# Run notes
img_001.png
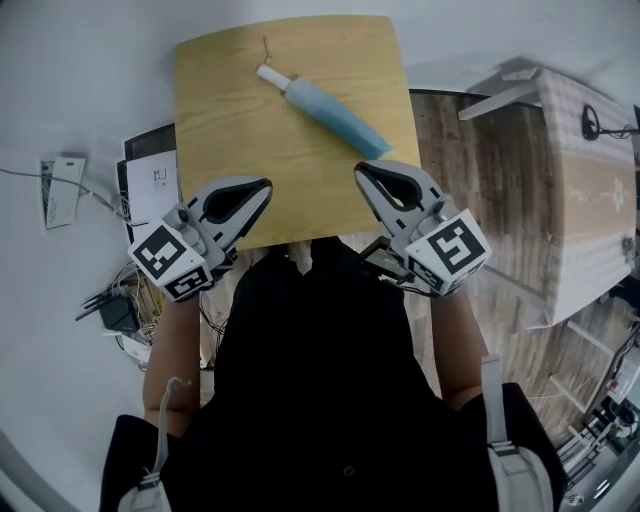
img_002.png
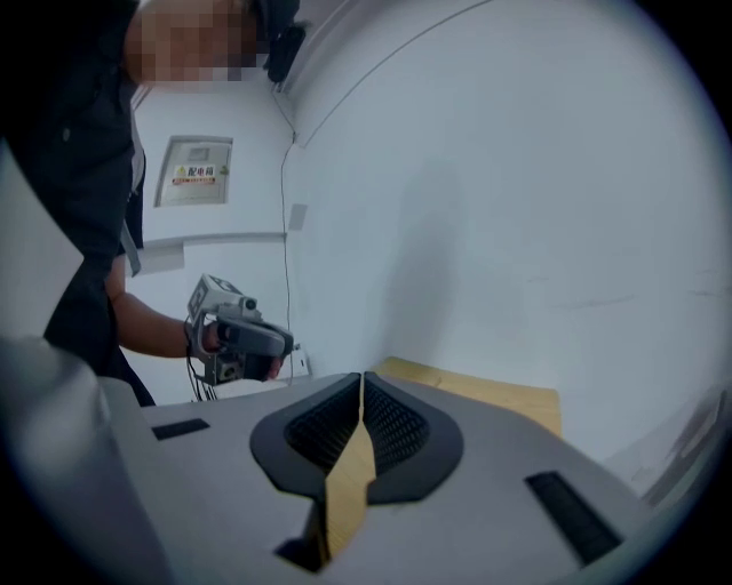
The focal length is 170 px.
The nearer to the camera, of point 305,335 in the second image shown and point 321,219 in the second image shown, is point 321,219 in the second image shown.
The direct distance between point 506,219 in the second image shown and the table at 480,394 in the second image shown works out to 0.478 m.
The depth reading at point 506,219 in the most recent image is 0.358 m.
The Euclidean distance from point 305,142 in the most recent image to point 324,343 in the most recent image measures 1.455 m.
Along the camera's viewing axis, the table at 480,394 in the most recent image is 0.393 m out.
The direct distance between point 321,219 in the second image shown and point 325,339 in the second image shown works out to 0.770 m.
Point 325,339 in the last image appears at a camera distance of 1.133 m.
